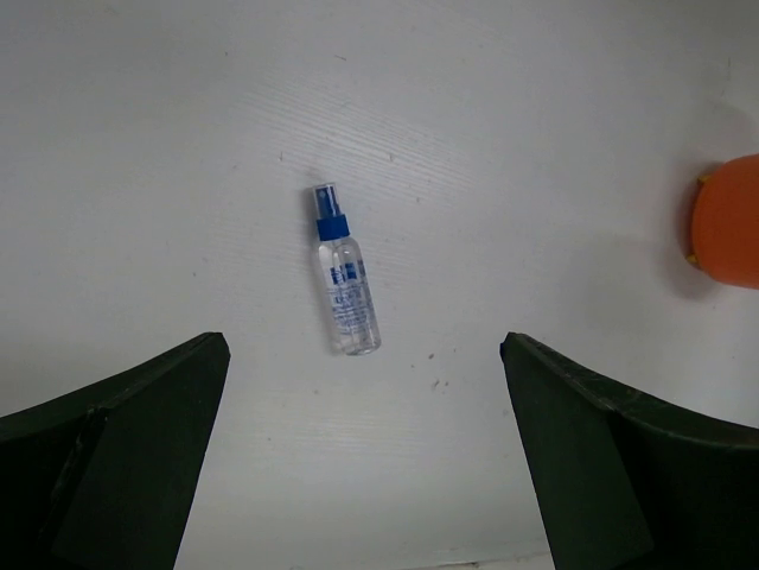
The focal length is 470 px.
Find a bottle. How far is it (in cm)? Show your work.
Pixel: (340, 261)
Edges: (323, 184), (361, 355)
Size in the image = √((361 - 323)² + (355 - 184)²) = 175 px
Physical size ≈ 13.2 cm
Distance = focal length · physical size / size in the image = 470 · 13.2 / 175 = 35.5 cm
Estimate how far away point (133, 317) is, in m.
0.31
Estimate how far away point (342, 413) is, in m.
0.39
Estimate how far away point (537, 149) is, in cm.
42.7
